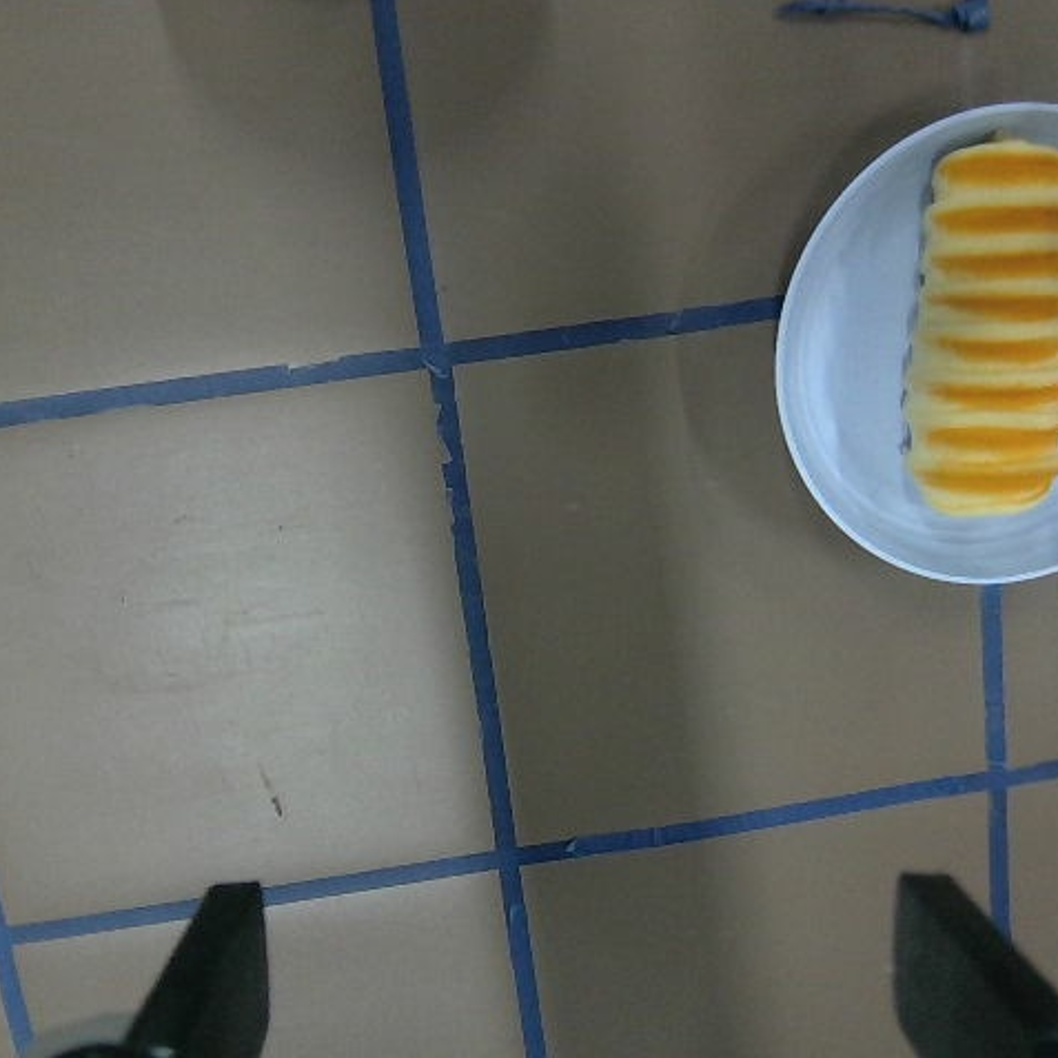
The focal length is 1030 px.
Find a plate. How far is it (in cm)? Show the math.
Position in the image: (850, 302)
Opposite edges: (987, 107), (987, 582)
Apparent span = 582 - 107 = 475 px
Real span ≈ 19.9 cm
Depth = focal length * real span / apparent span = 1030 * 19.9 / 475 = 43.2 cm
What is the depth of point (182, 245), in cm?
42.3
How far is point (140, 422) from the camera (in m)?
0.436
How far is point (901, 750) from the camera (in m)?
0.494
